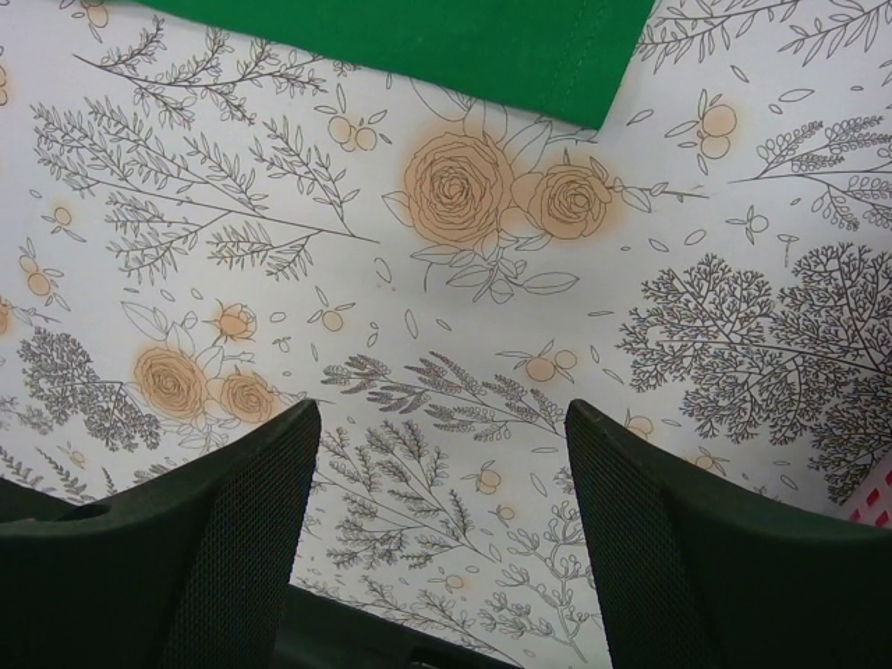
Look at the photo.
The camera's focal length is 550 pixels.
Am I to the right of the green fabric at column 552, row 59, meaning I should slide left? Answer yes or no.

no

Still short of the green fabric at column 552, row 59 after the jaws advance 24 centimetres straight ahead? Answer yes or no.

no

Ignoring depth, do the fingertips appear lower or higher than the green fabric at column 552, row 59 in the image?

lower

